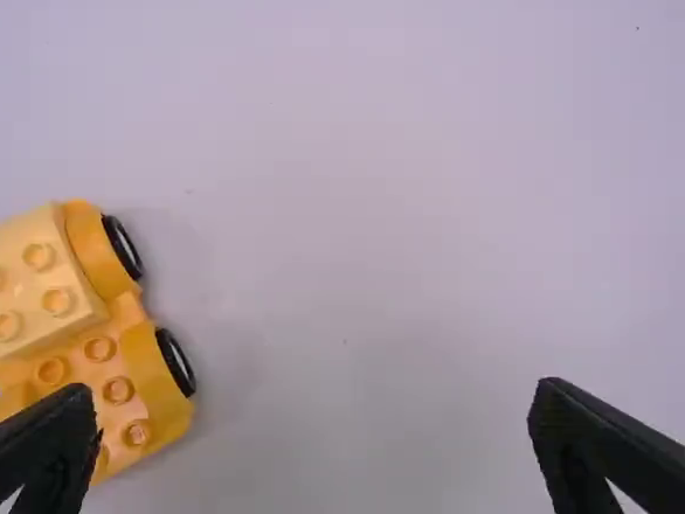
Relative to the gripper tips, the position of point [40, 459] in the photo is lower.
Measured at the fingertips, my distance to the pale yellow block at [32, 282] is 10.5 cm.
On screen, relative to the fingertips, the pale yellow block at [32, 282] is higher.
